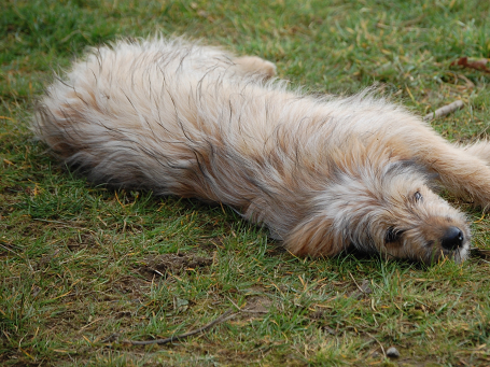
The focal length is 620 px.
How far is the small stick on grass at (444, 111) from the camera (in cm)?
514.8
